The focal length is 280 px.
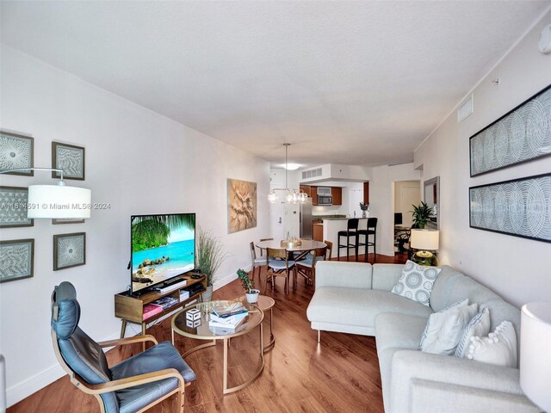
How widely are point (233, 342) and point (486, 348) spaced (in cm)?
234

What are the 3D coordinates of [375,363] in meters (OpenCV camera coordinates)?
(0.93, 1.45, 2.60)

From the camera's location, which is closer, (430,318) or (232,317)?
(430,318)

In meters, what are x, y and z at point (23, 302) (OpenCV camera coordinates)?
(-1.96, 0.75, 2.19)

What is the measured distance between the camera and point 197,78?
101 inches

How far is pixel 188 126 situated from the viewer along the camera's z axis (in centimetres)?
411

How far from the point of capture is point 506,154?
7.02ft

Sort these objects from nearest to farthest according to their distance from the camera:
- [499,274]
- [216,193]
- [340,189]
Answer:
[499,274]
[216,193]
[340,189]

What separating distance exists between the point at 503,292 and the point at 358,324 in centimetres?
125

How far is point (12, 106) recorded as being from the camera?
83.6 inches

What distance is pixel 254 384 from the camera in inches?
90.5

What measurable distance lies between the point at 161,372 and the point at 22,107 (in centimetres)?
224

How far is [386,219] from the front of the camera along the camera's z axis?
7.99 metres

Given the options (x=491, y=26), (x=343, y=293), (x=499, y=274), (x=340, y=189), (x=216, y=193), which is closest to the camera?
(x=491, y=26)

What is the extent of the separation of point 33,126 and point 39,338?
1.71 m

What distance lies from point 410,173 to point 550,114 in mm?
6076

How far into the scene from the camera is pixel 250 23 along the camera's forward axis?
1.78 m

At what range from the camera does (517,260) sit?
202cm

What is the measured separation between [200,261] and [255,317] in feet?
5.41

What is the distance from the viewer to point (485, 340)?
1565 millimetres

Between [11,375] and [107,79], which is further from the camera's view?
[107,79]

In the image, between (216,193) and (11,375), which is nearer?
(11,375)

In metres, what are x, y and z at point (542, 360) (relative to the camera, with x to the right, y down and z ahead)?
(0.96, 0.55, 1.01)
